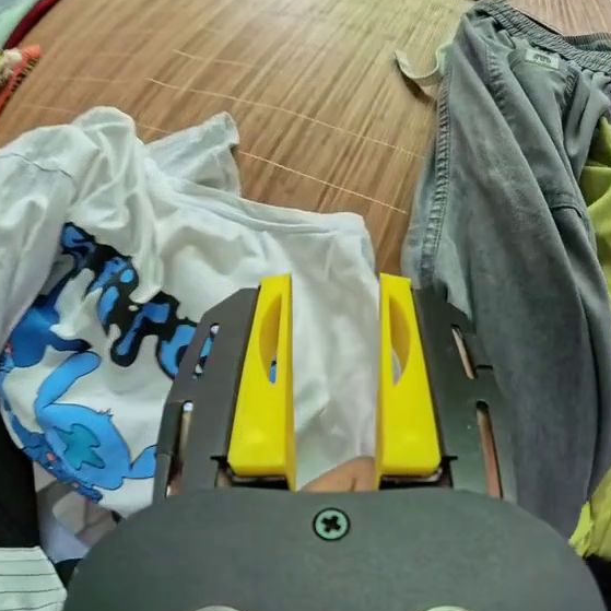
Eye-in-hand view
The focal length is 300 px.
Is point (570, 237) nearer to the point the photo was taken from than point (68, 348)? Yes
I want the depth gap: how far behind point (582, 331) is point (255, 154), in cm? 14.7
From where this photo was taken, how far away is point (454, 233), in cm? 18.4
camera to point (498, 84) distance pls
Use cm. 16.3
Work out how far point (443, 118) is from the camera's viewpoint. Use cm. 22.1
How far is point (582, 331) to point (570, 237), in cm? 5.2
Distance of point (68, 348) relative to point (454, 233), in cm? 31.2
